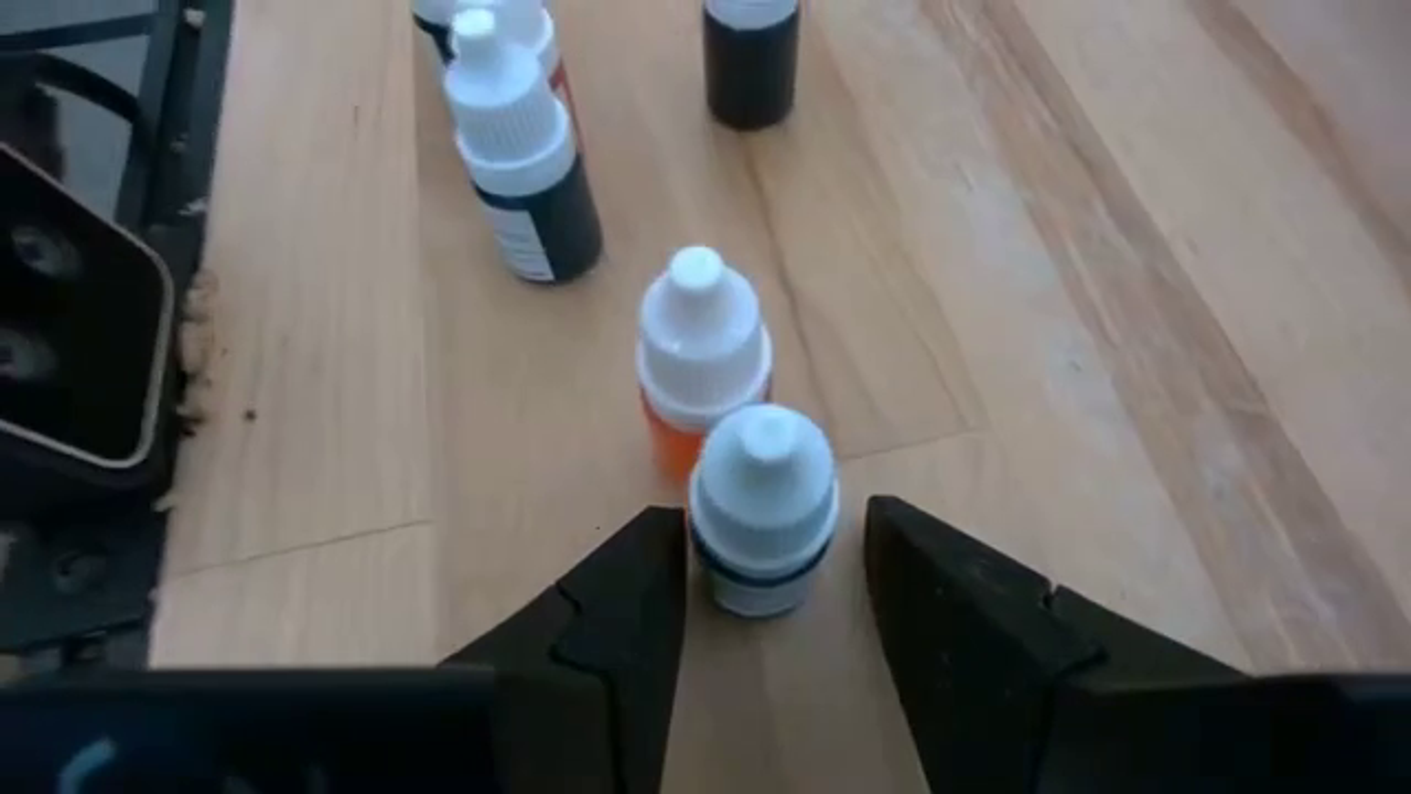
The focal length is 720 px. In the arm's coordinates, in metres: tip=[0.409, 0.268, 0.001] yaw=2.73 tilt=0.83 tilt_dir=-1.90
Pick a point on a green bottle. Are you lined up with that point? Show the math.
Green bottle: pixel (766, 512)
Going straight down, the gripper lands at: (778, 523)
Offset right in the image ≈ -0.001 m
Offset up in the image ≈ -0.008 m
Image right, in the arm's axes = (cos(yaw), sin(yaw)) = (cos(2.73), sin(2.73)) = (-0.916, 0.400)
Image up, in the arm's axes = (-sin(yaw), cos(yaw)) = (-0.400, -0.916)
Move = offset right × image right + offset up × image up = -0.001 × (-0.916, 0.400) + (-0.008) × (-0.400, -0.916) = (0.004, 0.007) m
Target = tip + move = (0.409, 0.268) + (0.004, 0.007) = (0.413, 0.275) m
Length of the move = √(0.004² + 0.007²) = 0.008 m
Lined up (within 0.02 m)? 0.008 < 0.02, so yes
